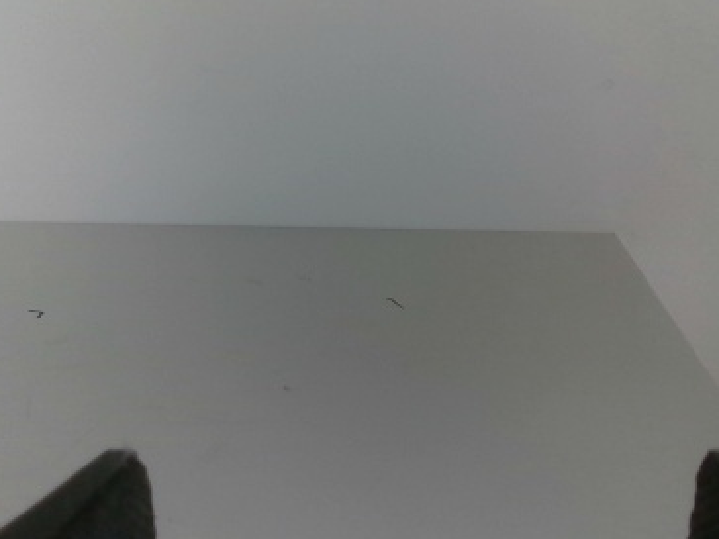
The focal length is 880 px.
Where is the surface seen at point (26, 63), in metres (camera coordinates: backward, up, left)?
(-0.602, 0.139, 0.224)

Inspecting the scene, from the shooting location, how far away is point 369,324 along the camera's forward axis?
20.84 inches

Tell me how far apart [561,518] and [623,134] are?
340 millimetres

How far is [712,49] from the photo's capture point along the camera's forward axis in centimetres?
60.4

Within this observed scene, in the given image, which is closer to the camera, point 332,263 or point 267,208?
point 332,263

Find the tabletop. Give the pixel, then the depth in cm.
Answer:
(339,351), 50.0 cm

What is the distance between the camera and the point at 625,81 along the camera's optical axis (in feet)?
2.013

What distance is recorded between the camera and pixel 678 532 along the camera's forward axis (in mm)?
371

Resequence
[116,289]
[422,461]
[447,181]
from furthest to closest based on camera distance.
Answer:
[447,181] → [116,289] → [422,461]

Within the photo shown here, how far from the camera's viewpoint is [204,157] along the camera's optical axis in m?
0.634

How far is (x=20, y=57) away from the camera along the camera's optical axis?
60.1 cm

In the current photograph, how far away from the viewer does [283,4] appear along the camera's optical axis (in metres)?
0.587

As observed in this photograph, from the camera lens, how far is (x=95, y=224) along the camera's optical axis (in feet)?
2.153

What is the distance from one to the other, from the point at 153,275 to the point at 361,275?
136mm

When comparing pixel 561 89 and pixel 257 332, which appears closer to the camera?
pixel 257 332

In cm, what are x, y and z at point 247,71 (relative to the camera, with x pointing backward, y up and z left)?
(-60.7, 13.5, 7.6)

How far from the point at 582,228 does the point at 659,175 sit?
6.6 centimetres

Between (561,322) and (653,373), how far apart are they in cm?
7.0
